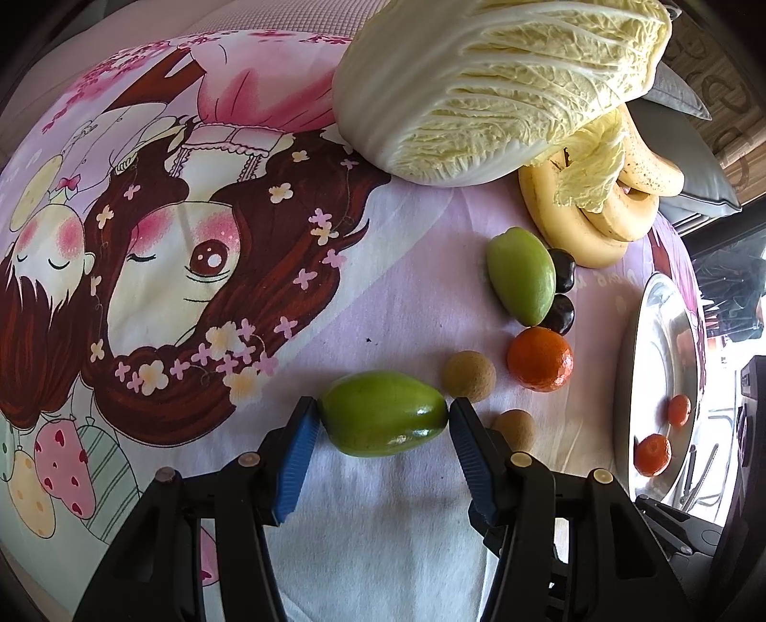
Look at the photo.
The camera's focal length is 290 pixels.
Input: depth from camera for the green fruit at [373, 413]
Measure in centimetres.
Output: approx. 10.4 cm
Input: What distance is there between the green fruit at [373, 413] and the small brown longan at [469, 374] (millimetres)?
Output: approx. 50 mm
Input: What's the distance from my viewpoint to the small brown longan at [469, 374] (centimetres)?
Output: approx. 12.8 cm
